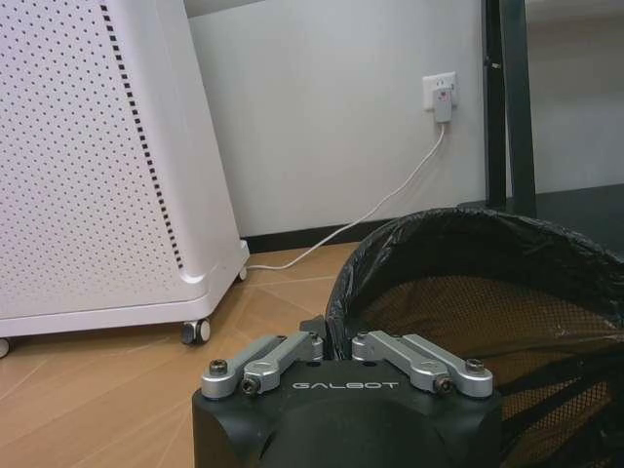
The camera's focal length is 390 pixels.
(1) Looking at this photo, what's the depth of pixel (230, 188), in cm?
Solution: Maybe 115.9 centimetres.
(2) How far from pixel (432, 199) is pixel (268, 17), in cm?
Solution: 66.1 centimetres or so.
(3) Between pixel (268, 17) and pixel (320, 239), which is at greater depth?
Solution: Probably pixel (320, 239).
(4) What's the distance to pixel (487, 135) from the camera position, in cm?
Solution: Looks like 91.9 centimetres.
(5) From the camera's point of view, which is nearer: pixel (294, 207) or pixel (301, 36)?
Solution: Pixel (301, 36), it seems.
(6) Quick one: depth of pixel (432, 199), in cm?
Solution: Close to 110.4 centimetres.
